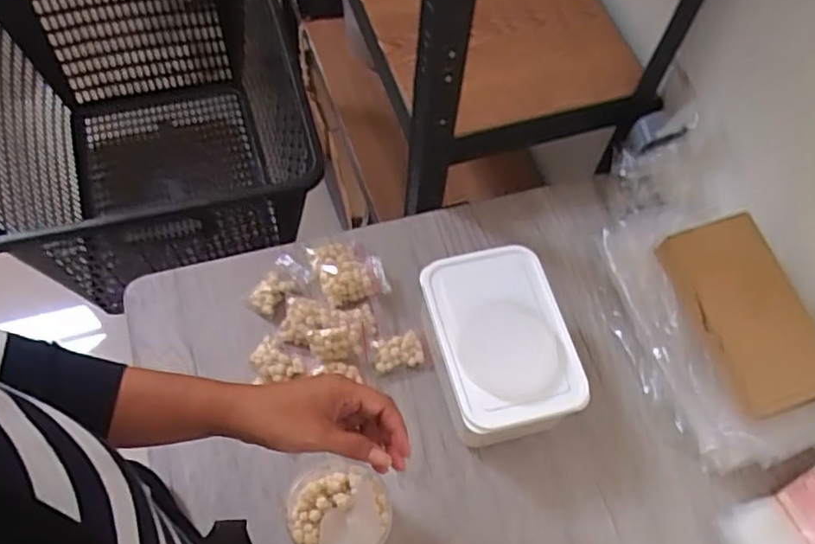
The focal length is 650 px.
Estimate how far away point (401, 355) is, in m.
0.72
